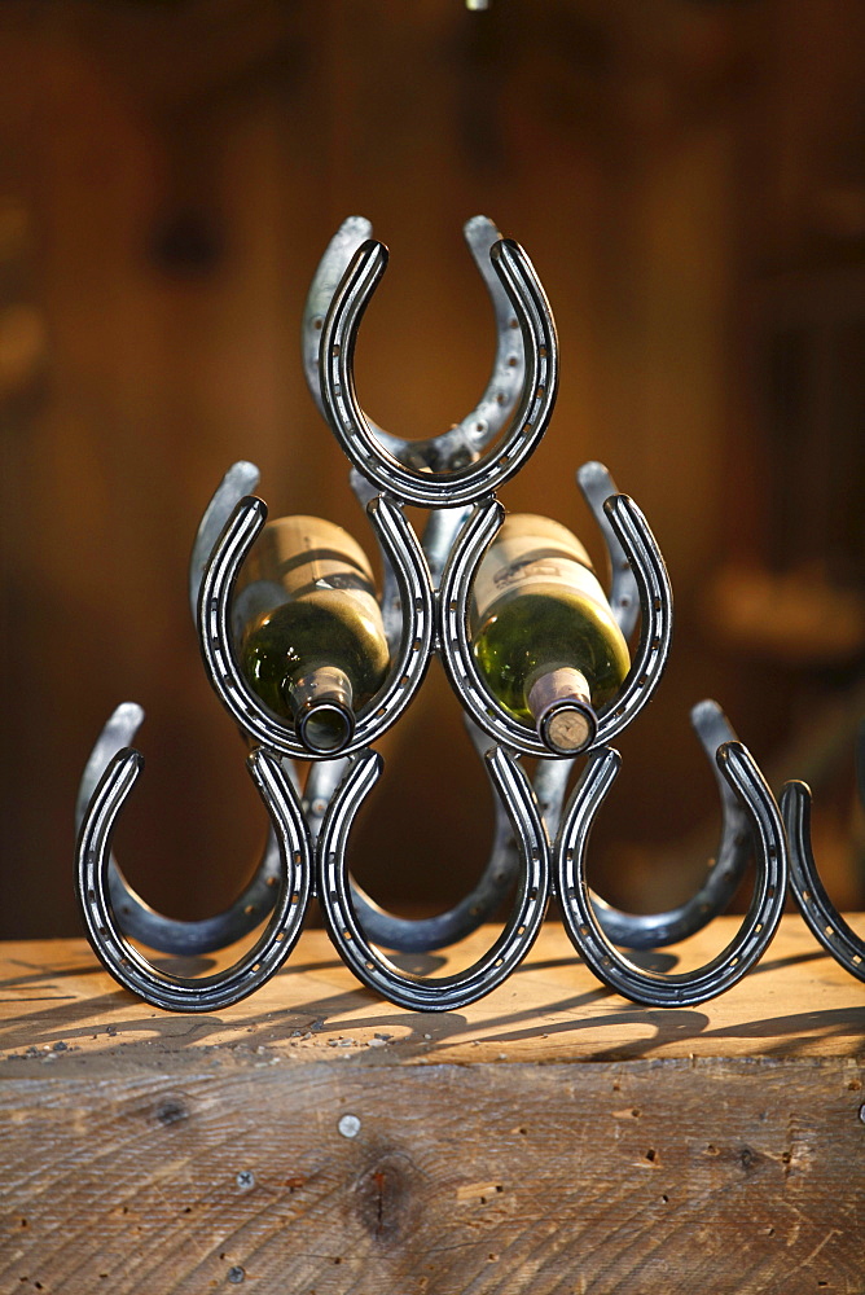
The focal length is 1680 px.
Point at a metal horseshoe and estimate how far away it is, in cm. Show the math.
Position in the image: (235, 676)
Edges: (201, 642), (431, 617)
Apparent span = √((431 - 201)² + (642 - 617)²) = 231 px
True span ≈ 12.2 cm
Distance = focal length · true span / apparent span = 1680 · 12.2 / 231 = 88.7 cm
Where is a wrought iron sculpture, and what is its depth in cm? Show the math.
Position in the image: (413, 644)
Edges: (413, 1006), (471, 223)
Apparent span = √((471 - 413)² + (1006 - 223)²) = 785 px
True span ≈ 42.4 cm
Distance = focal length · true span / apparent span = 1680 · 42.4 / 785 = 90.7 cm
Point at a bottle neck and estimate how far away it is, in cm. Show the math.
Position in the image: (323, 710)
Edges: (319, 667), (328, 754)
Apparent span = √((328 - 319)² + (754 - 667)²) = 87 px
True span ≈ 4.5 cm
Distance = focal length · true span / apparent span = 1680 · 4.5 / 87 = 86.9 cm
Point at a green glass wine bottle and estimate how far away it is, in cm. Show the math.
Position in the image: (547, 632)
Edges: (518, 513), (575, 751)
Apparent span = √((575 - 518)² + (751 - 513)²) = 245 px
True span ≈ 13.5 cm
Distance = focal length · true span / apparent span = 1680 · 13.5 / 245 = 92.6 cm
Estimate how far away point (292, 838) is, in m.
0.91
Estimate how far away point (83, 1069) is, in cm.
85.5
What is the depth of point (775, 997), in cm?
95.1
